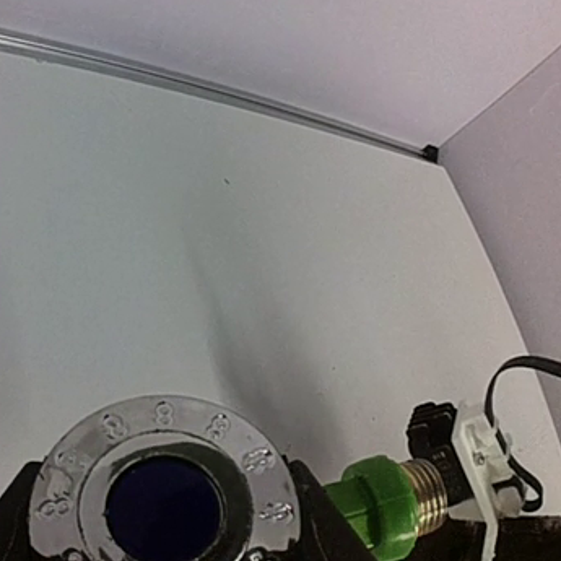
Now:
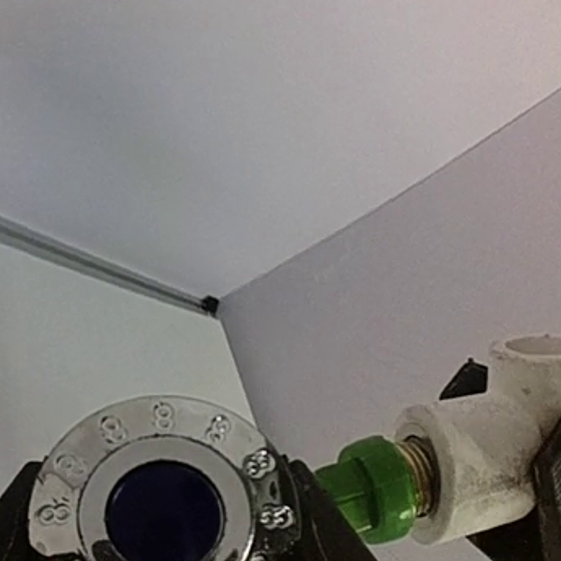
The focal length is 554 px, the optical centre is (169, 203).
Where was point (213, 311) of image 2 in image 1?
[435, 160]
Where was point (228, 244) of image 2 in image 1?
[443, 85]
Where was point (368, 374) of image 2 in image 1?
out of view
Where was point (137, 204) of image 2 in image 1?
[353, 50]
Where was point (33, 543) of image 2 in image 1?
on the gripper
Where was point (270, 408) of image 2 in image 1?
[504, 252]
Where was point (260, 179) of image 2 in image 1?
[467, 10]
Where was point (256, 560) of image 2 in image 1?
on the gripper
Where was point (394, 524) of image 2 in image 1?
on the gripper
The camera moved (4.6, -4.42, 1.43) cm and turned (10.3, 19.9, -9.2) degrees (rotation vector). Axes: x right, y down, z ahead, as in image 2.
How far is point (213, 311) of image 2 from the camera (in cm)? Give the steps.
Match in image 1: (435, 160)
Lens distortion: too large to triangulate
Depth ≈ 89.5 cm
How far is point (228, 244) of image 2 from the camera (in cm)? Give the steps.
Match in image 1: (443, 85)
Lens distortion: too large to triangulate
Depth ≈ 76.5 cm
